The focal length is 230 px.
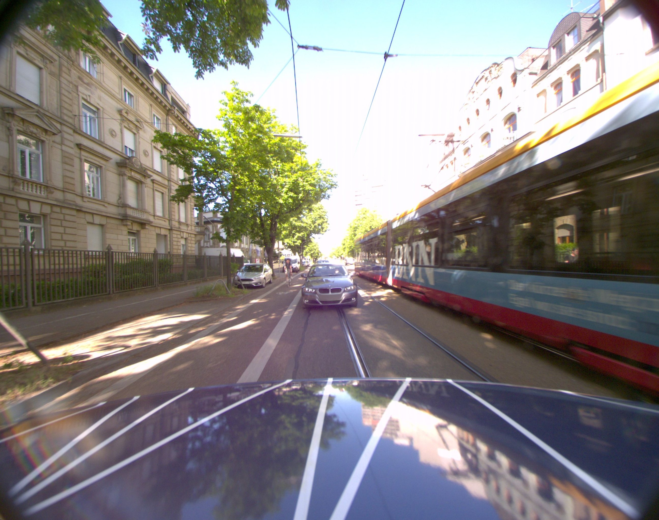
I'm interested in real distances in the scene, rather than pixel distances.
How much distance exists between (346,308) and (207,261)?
1431 centimetres

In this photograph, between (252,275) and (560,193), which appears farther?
(252,275)

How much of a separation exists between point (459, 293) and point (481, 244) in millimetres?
1159

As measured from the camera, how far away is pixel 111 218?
15.7 metres

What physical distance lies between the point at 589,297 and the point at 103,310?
39.1 ft

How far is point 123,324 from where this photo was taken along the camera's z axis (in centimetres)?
629

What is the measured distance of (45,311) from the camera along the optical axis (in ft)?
23.0

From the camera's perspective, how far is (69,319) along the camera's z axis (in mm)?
6731

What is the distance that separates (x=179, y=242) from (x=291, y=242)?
15.8 meters

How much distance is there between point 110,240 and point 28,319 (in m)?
11.6

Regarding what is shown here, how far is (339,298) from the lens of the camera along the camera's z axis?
661 cm

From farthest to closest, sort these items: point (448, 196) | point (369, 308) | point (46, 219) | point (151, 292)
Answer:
point (46, 219)
point (151, 292)
point (369, 308)
point (448, 196)

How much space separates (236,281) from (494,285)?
1235cm

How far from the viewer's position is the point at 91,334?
5.45 metres

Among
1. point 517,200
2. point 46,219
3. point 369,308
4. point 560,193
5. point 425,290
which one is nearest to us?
point 560,193

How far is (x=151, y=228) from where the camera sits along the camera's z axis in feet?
64.3

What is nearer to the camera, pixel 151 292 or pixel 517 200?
pixel 517 200

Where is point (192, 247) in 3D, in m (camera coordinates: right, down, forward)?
(-15.23, -1.63, 25.49)

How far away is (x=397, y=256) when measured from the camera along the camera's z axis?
30.6 feet

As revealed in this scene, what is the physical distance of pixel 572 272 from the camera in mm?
3294

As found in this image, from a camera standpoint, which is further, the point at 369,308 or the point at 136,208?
the point at 136,208

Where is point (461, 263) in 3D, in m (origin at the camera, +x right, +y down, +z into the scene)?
(2.74, 0.01, 4.87)

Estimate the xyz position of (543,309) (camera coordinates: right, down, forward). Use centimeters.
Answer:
(282, 63, 306)
